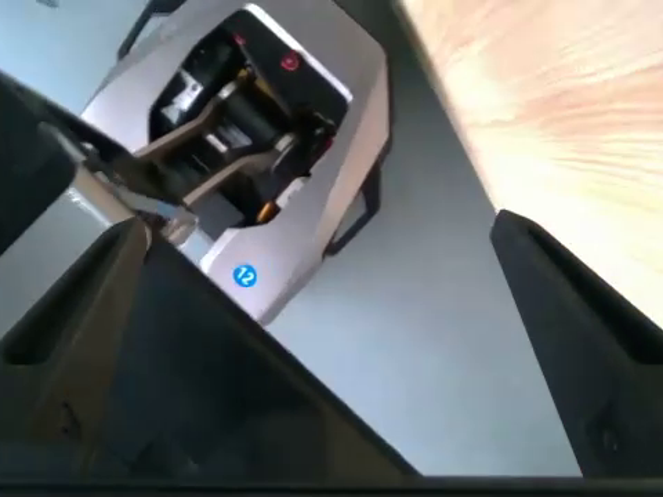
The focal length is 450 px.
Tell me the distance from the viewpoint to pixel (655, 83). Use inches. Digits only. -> 7.7
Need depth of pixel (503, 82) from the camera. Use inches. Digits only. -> 15.1
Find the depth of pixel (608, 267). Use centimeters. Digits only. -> 39.6
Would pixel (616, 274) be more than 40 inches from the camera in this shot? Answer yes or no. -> No.
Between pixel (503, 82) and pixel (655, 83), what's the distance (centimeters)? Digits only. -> 20.0
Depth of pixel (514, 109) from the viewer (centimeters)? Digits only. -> 39.6
